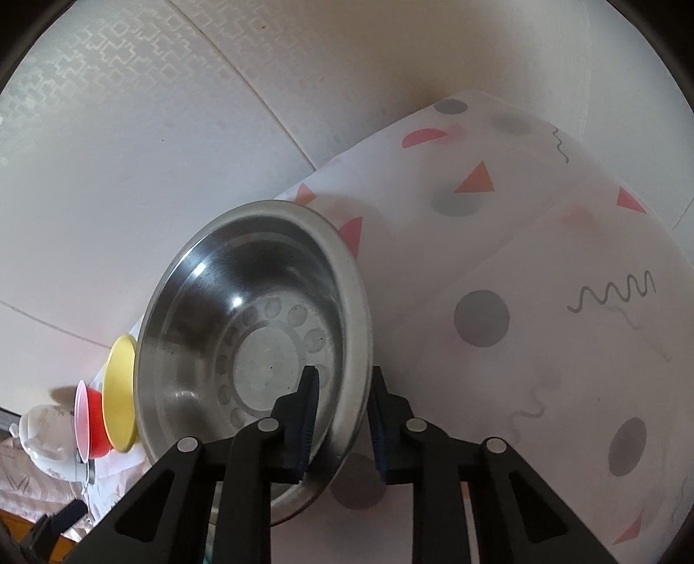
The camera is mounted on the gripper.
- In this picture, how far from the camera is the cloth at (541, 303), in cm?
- 9.9 cm
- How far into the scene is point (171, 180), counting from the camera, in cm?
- 18.0 cm
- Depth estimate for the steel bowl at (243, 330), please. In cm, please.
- 14.8 cm
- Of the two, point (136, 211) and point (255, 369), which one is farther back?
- point (136, 211)
